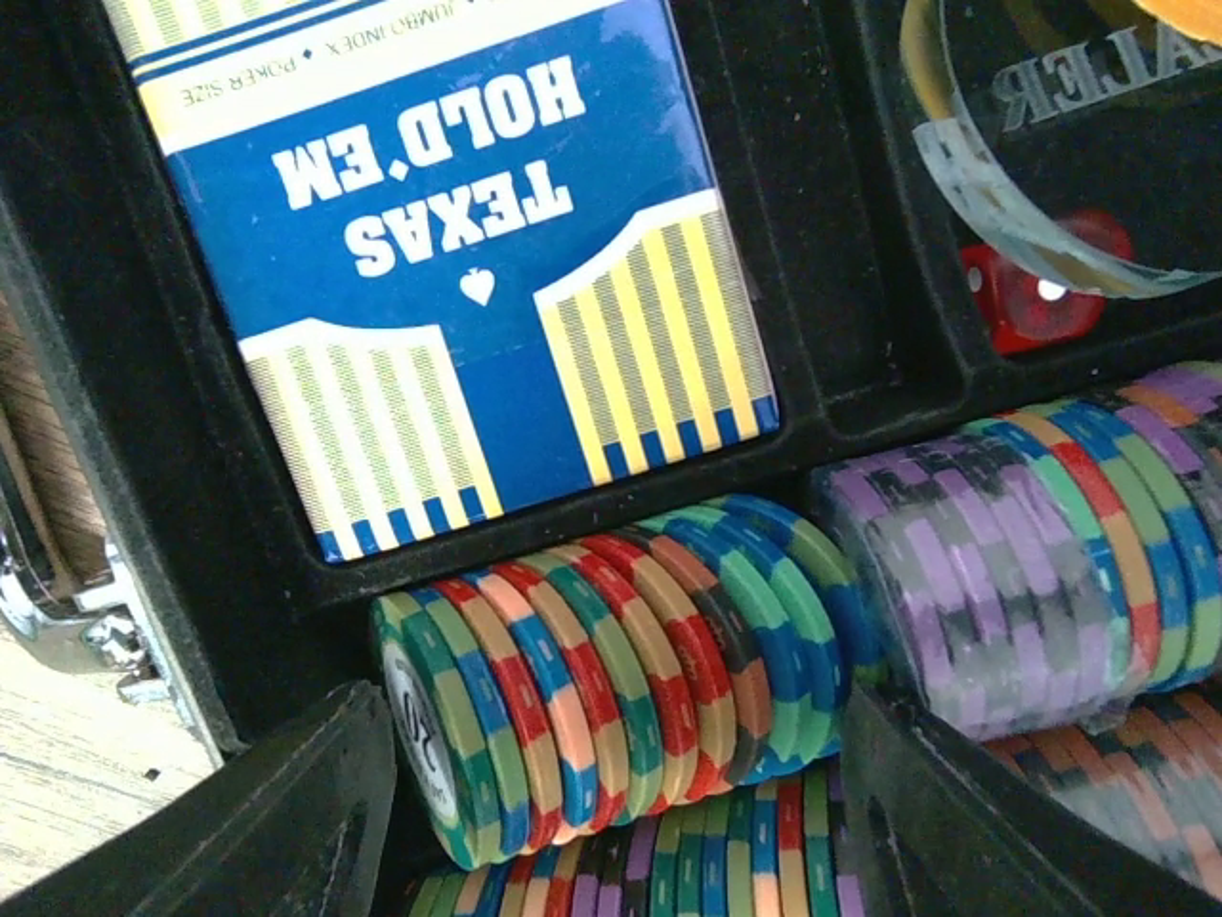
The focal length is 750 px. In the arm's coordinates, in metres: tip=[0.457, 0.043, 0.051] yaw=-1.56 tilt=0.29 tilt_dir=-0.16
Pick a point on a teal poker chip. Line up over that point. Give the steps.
Teal poker chip: pixel (430, 702)
Spot straight below the gripper: (619, 727)
Offset right in the picture ~ -0.024 m
Offset up in the picture ~ 0.005 m
Picture right, in the arm's axes = (cos(yaw), sin(yaw)) = (cos(-1.56), sin(-1.56)) = (0.011, -1.000)
Picture up, in the arm's axes = (-sin(yaw), cos(yaw)) = (1.000, 0.011)
Move = offset right * picture right + offset up * picture up = -0.024 * (0.011, -1.000) + 0.005 * (1.000, 0.011) = (0.005, 0.024) m
New position = tip + move = (0.457, 0.043) + (0.005, 0.024) = (0.462, 0.067) m
Length of the move = sqrt(0.005**2 + 0.024**2) = 0.025 m
Lined up to begin with (within 0.02 m)? 0.025 >= 0.02, so no
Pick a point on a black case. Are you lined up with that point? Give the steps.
Black case: pixel (871, 329)
Spot straight below the gripper: (619, 727)
Offset right in the picture ~ 0.041 m
Offset up in the picture ~ 0.051 m
Picture right, in the arm's axes = (cos(yaw), sin(yaw)) = (cos(-1.56), sin(-1.56)) = (0.011, -1.000)
Picture up, in the arm's axes = (-sin(yaw), cos(yaw)) = (1.000, 0.011)
Move = offset right * picture right + offset up * picture up = 0.041 * (0.011, -1.000) + 0.051 * (1.000, 0.011) = (0.051, -0.040) m
New position = tip + move = (0.457, 0.043) + (0.051, -0.040) = (0.508, 0.003) m
Length of the move = sqrt(0.051**2 + (-0.040)**2) = 0.065 m
Lined up (within 0.02 m)? 0.065 >= 0.02, so no
